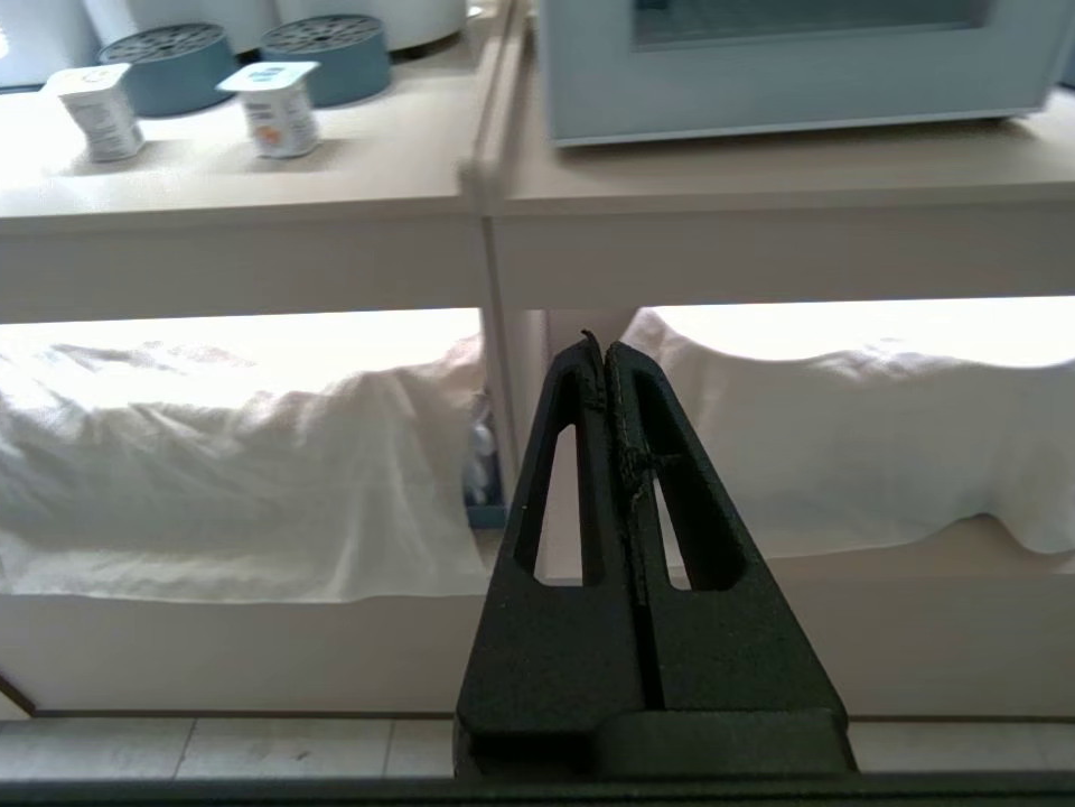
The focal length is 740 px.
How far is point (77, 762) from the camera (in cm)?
115.0
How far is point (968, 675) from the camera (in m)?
1.007
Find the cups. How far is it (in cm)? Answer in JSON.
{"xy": [278, 108], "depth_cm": 57.7}
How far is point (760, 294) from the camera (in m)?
0.587
